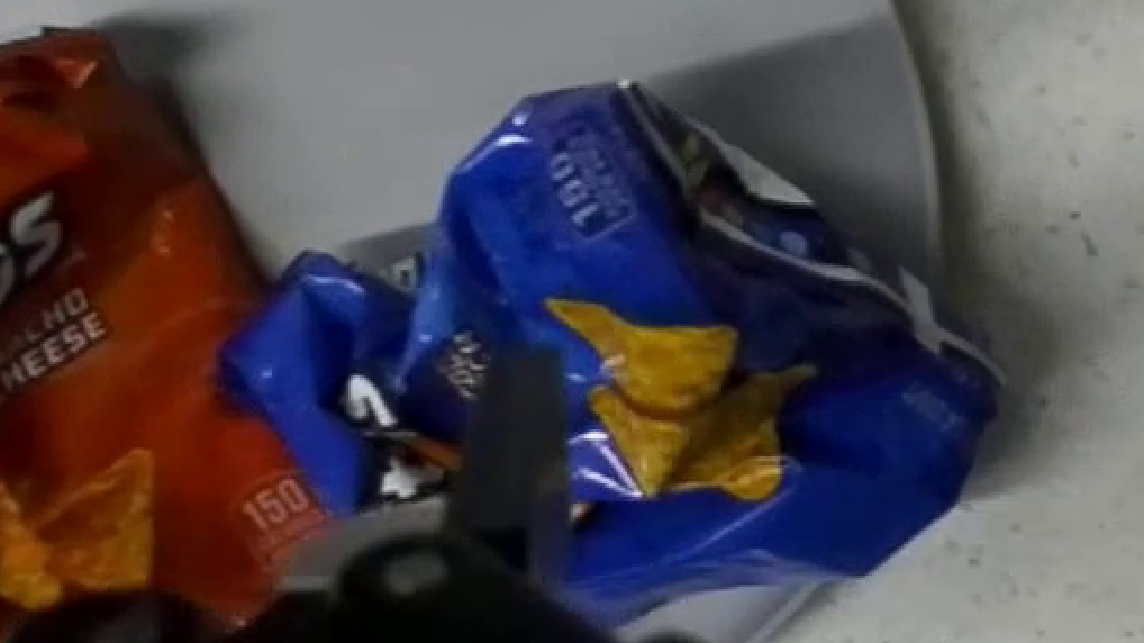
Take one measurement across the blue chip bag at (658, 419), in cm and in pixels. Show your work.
True span: about 10.0 cm
Endpoints: (429, 249), (864, 572)
Span in pixels = sqrt((864 - 429)^2 + (572 - 249)^2) = 542 px
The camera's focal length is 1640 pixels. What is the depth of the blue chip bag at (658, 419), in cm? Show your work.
Distance from the camera = focal length * true span / span in pixels = 1640 * 10.0 / 542 = 30.3 cm
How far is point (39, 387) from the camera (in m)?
0.32
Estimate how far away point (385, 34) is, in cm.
32.5
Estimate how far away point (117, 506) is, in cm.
32.5
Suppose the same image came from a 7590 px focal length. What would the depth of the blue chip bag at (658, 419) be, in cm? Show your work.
Distance from the camera = focal length * true span / span in pixels = 7590 * 10.0 / 542 = 140.0 cm
